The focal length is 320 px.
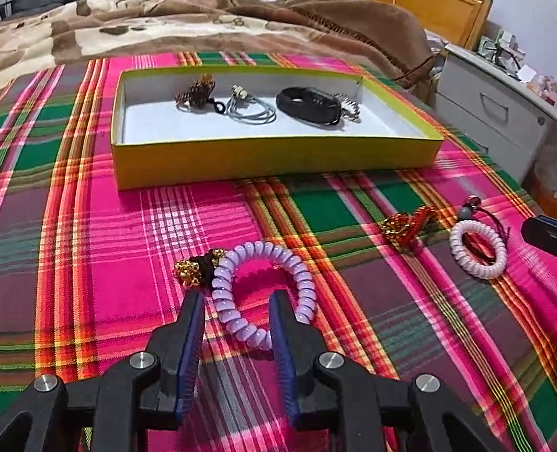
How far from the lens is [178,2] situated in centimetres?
90.3

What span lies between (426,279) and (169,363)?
16.4 cm

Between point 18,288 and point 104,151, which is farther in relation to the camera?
point 104,151

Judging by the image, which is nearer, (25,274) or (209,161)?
(25,274)

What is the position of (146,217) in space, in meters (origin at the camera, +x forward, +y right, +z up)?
(0.176, -0.076, 0.005)

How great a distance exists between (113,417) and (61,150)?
22.6 centimetres

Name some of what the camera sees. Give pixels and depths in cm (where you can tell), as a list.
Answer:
- brown blanket (139, 23)
- white coil bracelet (479, 242)
- yellow box (275, 159): 21.4 cm
- lilac coil bracelet (304, 274)

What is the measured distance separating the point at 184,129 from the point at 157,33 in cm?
59.6

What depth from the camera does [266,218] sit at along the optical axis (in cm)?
19.5

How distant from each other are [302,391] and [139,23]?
1038 millimetres

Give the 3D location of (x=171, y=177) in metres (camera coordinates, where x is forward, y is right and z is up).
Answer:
(0.193, -0.067, 0.030)

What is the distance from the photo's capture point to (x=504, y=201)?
0.284 m

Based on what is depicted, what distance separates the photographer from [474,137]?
826 millimetres

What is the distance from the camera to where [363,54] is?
0.794 m

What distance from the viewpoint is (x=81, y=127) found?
0.756 ft

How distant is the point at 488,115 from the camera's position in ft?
2.508

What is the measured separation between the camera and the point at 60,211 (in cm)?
16.3

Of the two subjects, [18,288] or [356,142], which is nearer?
[18,288]
